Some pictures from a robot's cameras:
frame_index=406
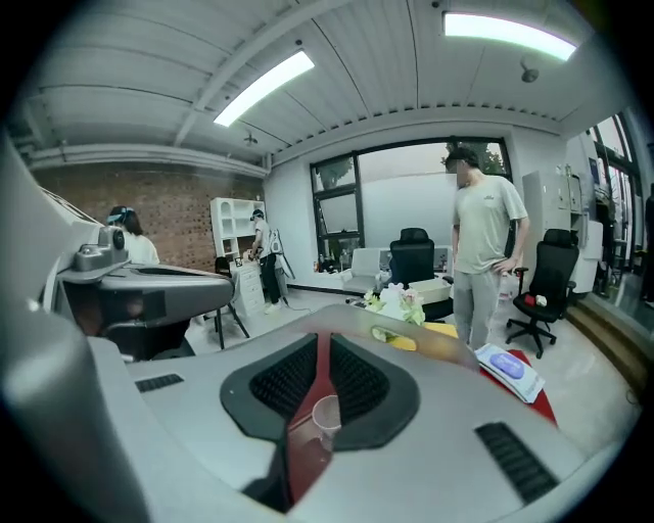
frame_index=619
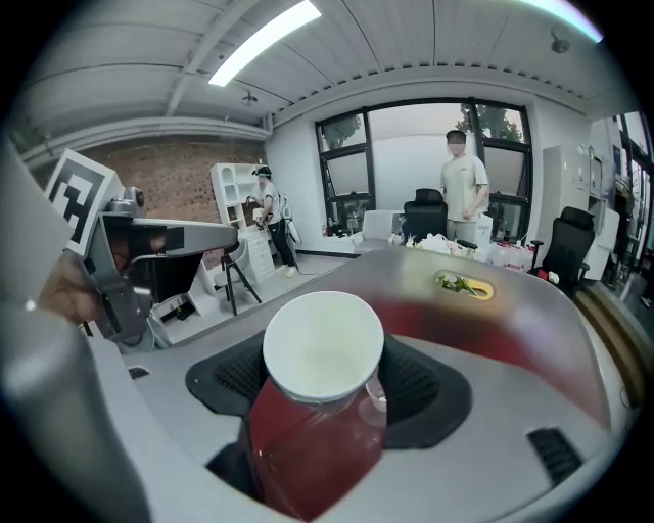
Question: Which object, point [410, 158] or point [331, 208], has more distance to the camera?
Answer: point [331, 208]

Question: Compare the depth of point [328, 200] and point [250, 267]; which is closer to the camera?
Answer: point [250, 267]

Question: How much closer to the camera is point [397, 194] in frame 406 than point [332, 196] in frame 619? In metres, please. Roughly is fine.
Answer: 0.5 m

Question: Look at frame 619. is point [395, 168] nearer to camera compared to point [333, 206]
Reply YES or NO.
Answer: YES

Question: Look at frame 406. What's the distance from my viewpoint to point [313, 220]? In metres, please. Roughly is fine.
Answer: 2.9 m

